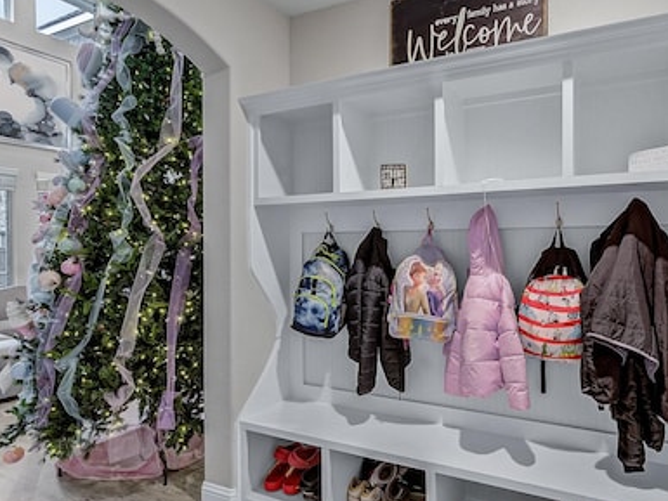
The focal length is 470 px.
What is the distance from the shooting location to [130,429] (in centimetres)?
274

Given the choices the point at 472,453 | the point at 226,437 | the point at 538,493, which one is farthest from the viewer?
the point at 226,437

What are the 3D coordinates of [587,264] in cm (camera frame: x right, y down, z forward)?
(101, 6, 173)

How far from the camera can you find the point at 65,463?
280 cm

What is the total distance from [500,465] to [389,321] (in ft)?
2.30

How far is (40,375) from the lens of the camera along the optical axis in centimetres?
240

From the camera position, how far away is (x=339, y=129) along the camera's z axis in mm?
2108

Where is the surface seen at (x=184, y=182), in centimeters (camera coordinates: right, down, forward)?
(-73, -34, 258)

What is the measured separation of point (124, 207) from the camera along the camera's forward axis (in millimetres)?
2421

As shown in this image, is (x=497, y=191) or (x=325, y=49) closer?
(x=497, y=191)

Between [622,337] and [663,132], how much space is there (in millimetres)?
793

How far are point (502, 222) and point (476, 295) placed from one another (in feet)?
1.18

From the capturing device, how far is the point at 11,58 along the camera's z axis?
5988 millimetres

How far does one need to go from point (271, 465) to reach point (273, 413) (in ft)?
0.98

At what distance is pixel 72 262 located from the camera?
2388 millimetres

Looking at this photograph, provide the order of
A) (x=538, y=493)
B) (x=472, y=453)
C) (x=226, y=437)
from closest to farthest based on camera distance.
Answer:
(x=538, y=493)
(x=472, y=453)
(x=226, y=437)

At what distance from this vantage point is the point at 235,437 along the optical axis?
233cm

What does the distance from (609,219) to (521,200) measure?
1.15 ft

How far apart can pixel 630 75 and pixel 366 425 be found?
181cm

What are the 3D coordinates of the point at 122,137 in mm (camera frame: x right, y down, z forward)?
(-961, -532, 2438)

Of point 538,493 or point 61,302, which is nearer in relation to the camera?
point 538,493

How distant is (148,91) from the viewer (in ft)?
8.27

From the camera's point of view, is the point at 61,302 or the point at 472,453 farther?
the point at 61,302
